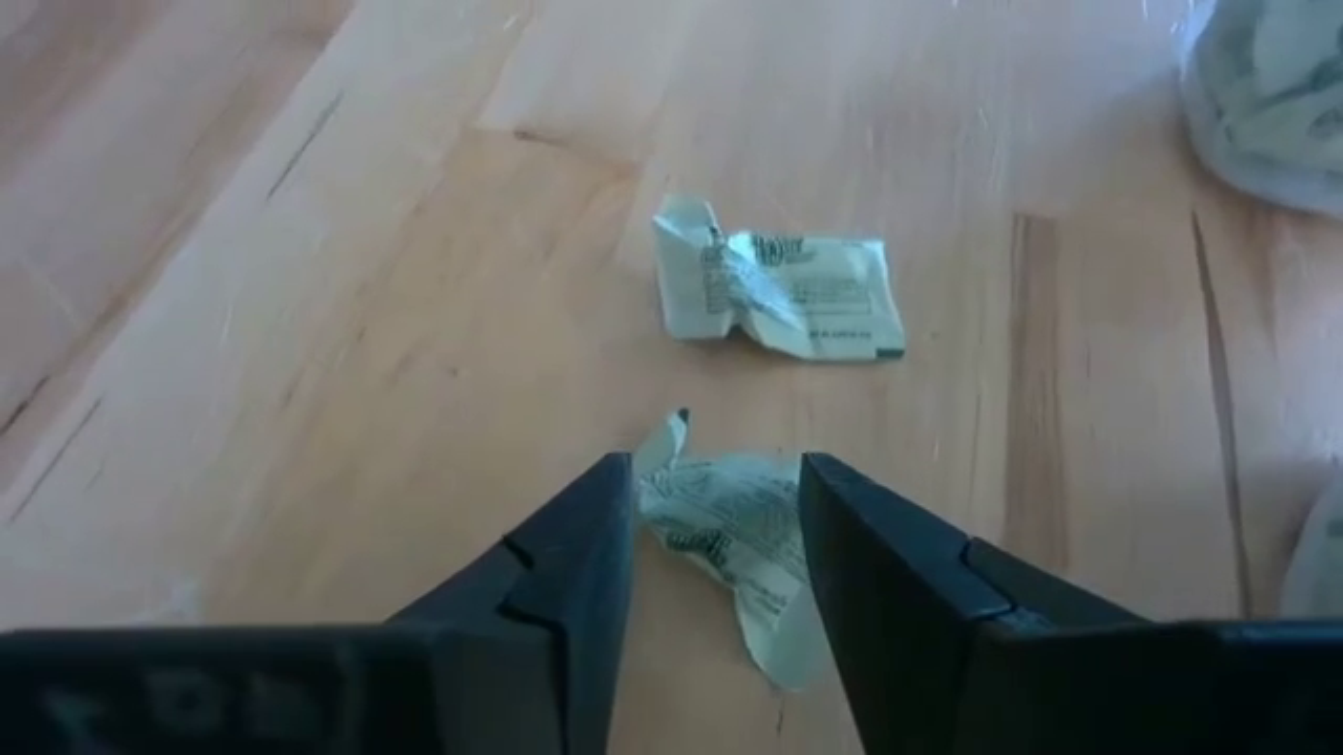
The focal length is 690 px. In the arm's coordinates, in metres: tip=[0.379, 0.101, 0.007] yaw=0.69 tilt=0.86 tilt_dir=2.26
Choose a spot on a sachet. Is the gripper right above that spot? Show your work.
Sachet: pixel (731, 531)
Spot straight below the gripper: (729, 510)
Gap right in the image: about 0.000 m
Gap up in the image: about -0.004 m
Image right, in the arm's axes = (cos(yaw), sin(yaw)) = (cos(0.69), sin(0.69)) = (0.771, 0.637)
Image up, in the arm's axes = (-sin(yaw), cos(yaw)) = (-0.637, 0.771)
Move = gap right * image right + gap up * image up = 0.000 * (0.771, 0.637) + (-0.004) * (-0.637, 0.771) = (0.003, -0.003) m
Target = tip + move = (0.379, 0.101) + (0.003, -0.003) = (0.382, 0.098) m
Length of the move = sqrt(0.003^2 + (-0.003)^2) = 0.004 m
Lined up (within 0.02 m)? 0.004 < 0.02, so yes
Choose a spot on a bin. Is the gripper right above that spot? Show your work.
Bin: pixel (1274, 95)
Spot straight below the gripper: (729, 510)
Gap right in the image: about 0.123 m
Gap up in the image: about 0.091 m
Image right, in the arm's axes = (cos(yaw), sin(yaw)) = (cos(0.69), sin(0.69)) = (0.771, 0.637)
Image up, in the arm's axes = (-sin(yaw), cos(yaw)) = (-0.637, 0.771)
Move = gap right * image right + gap up * image up = 0.123 * (0.771, 0.637) + 0.091 * (-0.637, 0.771) = (0.037, 0.149) m
Target = tip + move = (0.379, 0.101) + (0.037, 0.149) = (0.416, 0.250) m
Length of the move = sqrt(0.037^2 + 0.149^2) = 0.154 m
Lined up (within 0.02 m)? 0.154 >= 0.02, so no
